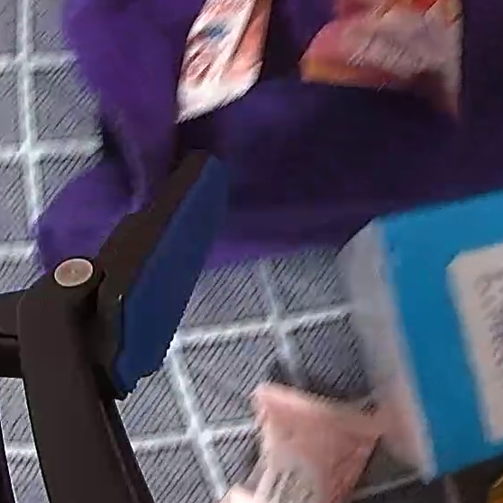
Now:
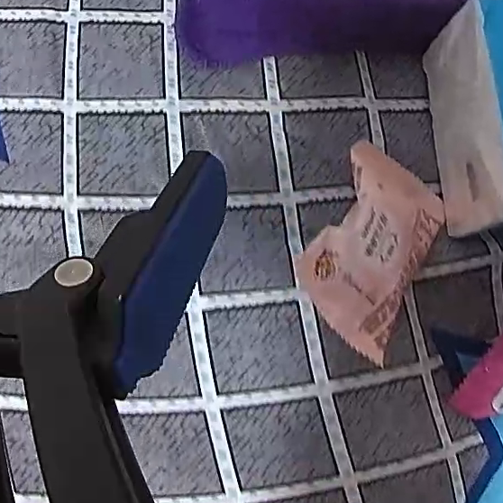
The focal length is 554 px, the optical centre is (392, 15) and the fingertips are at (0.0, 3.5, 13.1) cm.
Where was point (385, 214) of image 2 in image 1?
[296, 466]
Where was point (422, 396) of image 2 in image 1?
out of view
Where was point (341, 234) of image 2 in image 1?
[244, 498]
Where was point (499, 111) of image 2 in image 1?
[408, 377]
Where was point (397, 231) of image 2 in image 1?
[312, 479]
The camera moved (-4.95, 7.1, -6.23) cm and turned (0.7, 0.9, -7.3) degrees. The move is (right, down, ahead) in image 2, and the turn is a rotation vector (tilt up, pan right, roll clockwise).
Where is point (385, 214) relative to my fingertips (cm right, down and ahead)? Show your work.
In image 1: (296, 466)
Lens distortion: too large to triangulate
Depth ≈ 19.3 cm
Right of the camera ≈ -0.3 cm
Down from the camera ≈ 7.3 cm
Offset = (right, down, depth) - fingertips = (-0.3, 7.3, 19.3) - (0.0, 3.5, 13.1) = (-0.3, 3.8, 6.2) cm
Would closing now pinch that exact spot? no
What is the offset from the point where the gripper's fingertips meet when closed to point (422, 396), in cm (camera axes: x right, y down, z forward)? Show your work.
In image 1: out of view, so can't triangulate
Depth ≈ 18.0 cm
Right of the camera ≈ 1.2 cm
Down from the camera ≈ 15.0 cm
Offset = (right, down, depth) - fingertips = (1.2, 15.0, 18.0) - (0.0, 3.5, 13.1) = (1.2, 11.5, 4.9) cm
Would closing now pinch that exact spot? no
